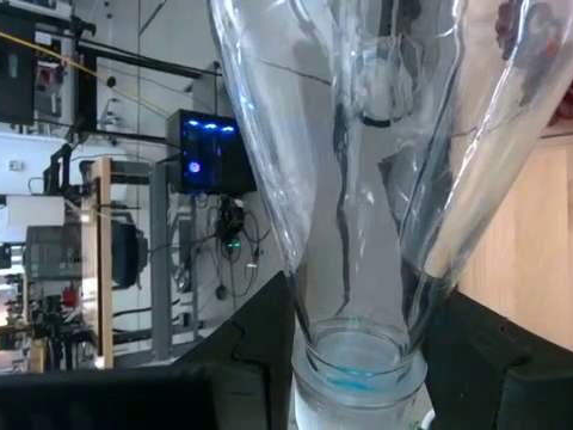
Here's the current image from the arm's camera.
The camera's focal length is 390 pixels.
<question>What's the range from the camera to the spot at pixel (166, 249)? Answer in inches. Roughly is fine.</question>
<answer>95</answer>
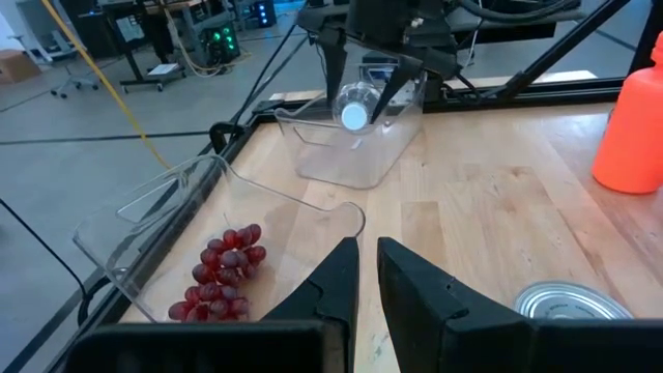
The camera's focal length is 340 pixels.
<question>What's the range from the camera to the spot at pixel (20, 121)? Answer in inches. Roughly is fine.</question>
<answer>154</answer>
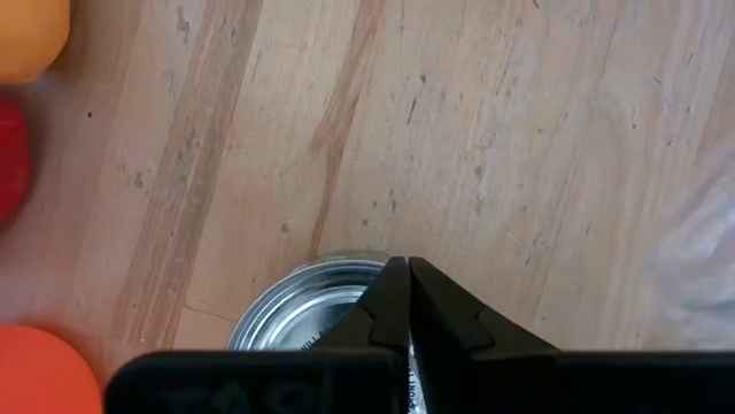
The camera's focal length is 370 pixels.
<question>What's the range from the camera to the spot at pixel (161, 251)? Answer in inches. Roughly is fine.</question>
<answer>6</answer>
